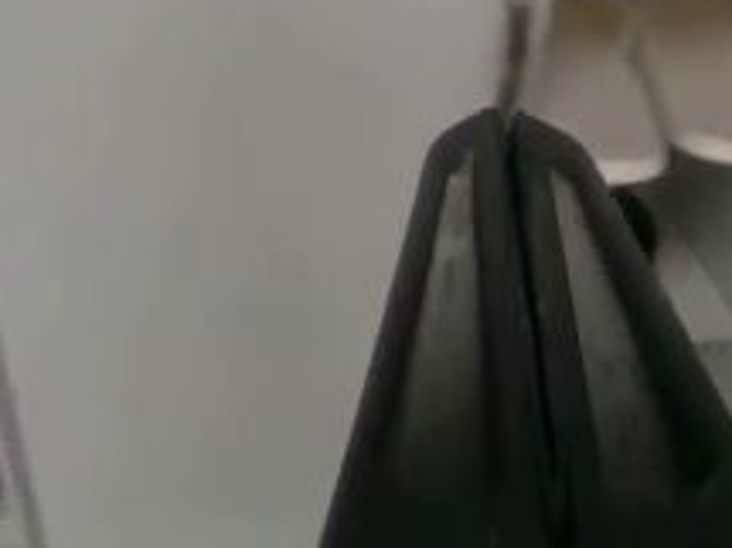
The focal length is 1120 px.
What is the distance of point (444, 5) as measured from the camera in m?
0.416

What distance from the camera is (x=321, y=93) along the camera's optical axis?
432 mm

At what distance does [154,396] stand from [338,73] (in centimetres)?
19.5

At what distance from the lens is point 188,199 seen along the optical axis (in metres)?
0.452

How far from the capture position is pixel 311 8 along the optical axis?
0.402 m

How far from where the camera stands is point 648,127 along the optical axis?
0.565 meters

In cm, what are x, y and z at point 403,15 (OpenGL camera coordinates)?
(1.4, 9.8, -41.5)

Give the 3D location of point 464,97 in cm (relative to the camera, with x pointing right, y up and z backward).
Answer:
(4.0, 7.3, -45.2)

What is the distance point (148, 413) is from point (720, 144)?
314 millimetres

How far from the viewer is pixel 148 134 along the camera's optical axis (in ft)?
1.384

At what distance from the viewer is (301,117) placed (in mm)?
438

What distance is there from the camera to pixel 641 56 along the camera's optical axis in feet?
1.995

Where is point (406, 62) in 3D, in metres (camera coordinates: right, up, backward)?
(0.016, 0.083, -0.432)

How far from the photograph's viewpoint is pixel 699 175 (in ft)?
2.607
